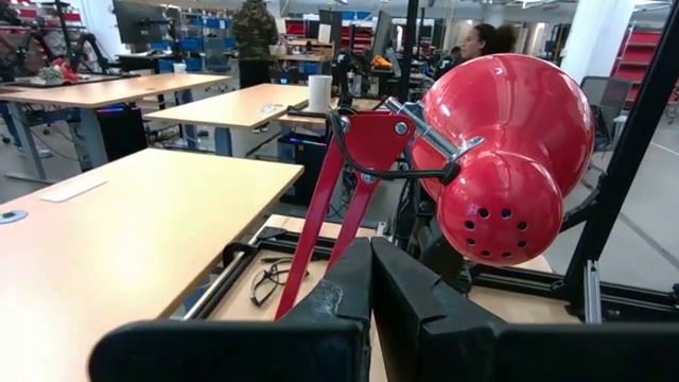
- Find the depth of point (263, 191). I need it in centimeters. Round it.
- Around 120 centimeters
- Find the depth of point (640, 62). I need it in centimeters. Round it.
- Around 399 centimeters
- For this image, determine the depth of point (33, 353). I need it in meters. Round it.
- Around 0.56 meters
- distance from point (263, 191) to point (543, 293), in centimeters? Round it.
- Around 88 centimeters
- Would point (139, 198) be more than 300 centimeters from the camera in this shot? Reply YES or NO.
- NO
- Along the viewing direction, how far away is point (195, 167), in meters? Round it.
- Around 1.38 meters
